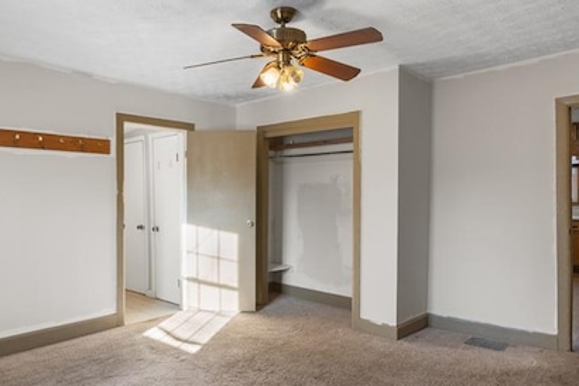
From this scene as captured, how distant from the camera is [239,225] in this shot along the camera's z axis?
497 centimetres

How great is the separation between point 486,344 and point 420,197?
55.3 inches

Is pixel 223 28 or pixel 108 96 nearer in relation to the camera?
pixel 223 28

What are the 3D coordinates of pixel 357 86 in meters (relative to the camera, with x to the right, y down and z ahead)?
(0.64, -1.02, 4.34)

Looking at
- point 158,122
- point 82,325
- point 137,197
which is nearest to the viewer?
point 82,325

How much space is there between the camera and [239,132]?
16.5 feet

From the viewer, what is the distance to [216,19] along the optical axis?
285 cm

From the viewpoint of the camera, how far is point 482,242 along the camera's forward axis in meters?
4.25

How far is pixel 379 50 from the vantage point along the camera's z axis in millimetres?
3607

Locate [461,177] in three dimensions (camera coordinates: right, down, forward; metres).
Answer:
(1.61, -0.15, 4.38)

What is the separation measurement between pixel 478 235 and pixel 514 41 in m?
1.71

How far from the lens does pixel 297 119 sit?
487cm

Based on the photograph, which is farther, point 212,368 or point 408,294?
point 408,294

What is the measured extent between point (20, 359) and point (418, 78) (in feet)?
14.0

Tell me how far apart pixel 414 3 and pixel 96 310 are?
3.66 metres

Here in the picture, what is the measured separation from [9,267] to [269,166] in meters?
3.14

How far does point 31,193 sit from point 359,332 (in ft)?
10.5

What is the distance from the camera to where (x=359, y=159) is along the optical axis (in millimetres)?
4321

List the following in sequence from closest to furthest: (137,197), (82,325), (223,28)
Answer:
(223,28) < (82,325) < (137,197)

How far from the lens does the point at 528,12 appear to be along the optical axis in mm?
2982

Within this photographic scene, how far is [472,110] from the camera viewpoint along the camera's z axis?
4.33m

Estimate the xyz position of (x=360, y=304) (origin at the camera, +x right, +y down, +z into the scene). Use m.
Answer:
(0.67, 1.07, 4.30)

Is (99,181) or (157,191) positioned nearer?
(99,181)
